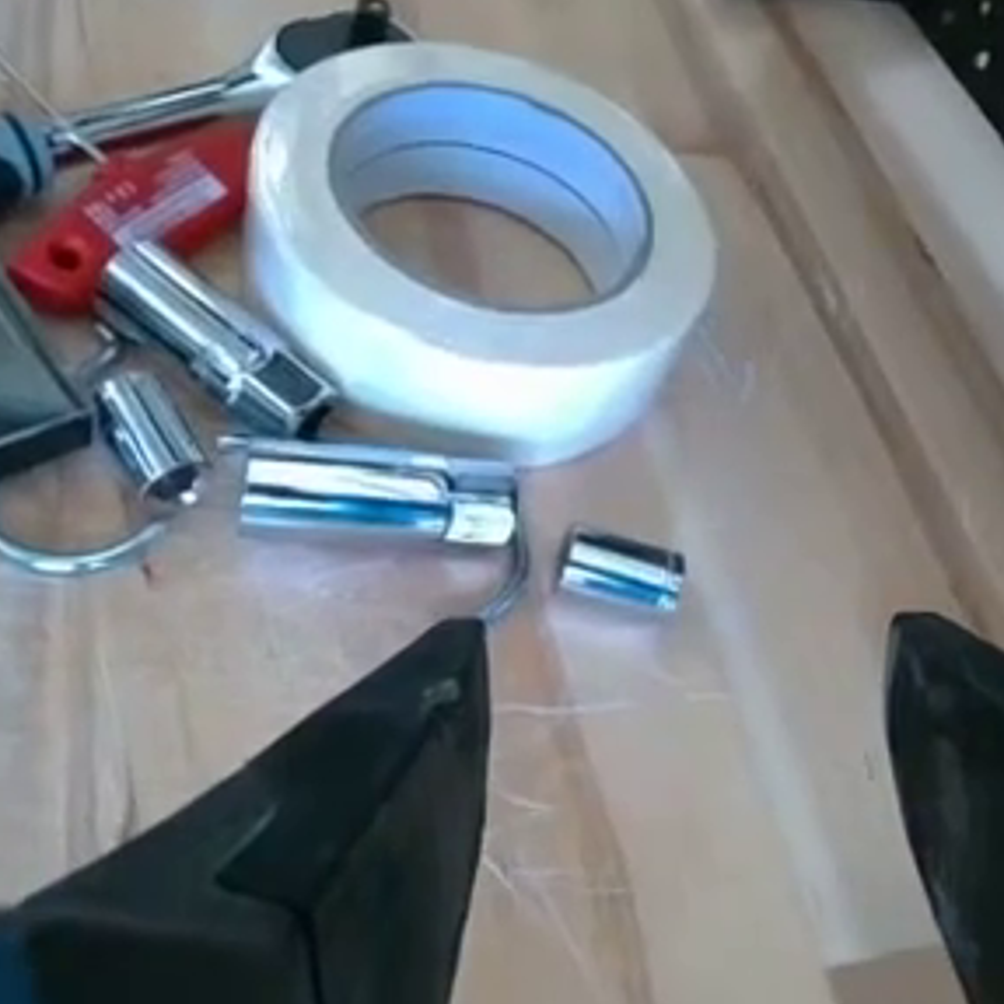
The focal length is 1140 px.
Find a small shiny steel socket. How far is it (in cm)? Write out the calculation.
Location: (620, 571)
Endpoints: (560, 555), (679, 585)
Apparent size = √((679 − 560)² + (585 − 555)²) = 123 px
Actual size ≈ 2.7 cm
Distance = focal length × actual size / apparent size = 1140 × 2.7 / 123 = 25.0 cm
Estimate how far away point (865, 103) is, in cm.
43.0
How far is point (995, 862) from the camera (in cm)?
8.6
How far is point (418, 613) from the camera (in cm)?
24.3
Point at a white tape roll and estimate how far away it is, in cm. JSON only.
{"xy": [411, 120], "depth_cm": 29.9}
